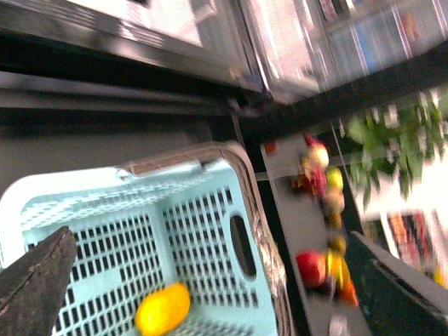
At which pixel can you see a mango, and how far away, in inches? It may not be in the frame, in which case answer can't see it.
(x=163, y=310), 21.0 in
